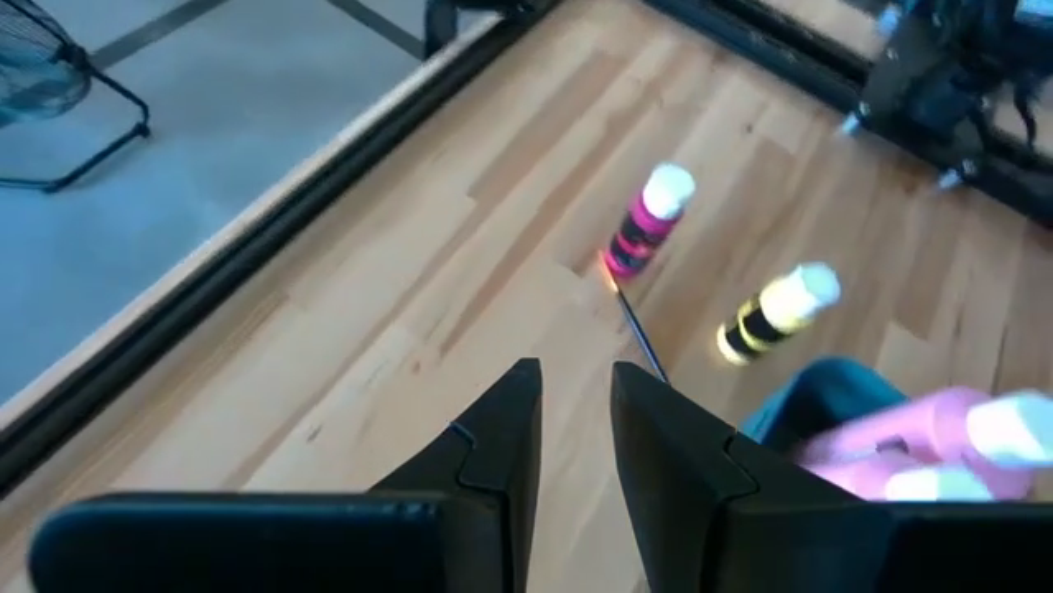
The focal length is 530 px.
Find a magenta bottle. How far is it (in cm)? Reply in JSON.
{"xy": [660, 205], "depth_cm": 33.4}
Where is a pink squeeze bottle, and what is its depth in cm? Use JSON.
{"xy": [956, 427], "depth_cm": 23.0}
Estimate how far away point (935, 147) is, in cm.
50.9
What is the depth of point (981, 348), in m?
0.432
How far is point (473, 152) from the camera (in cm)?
43.9
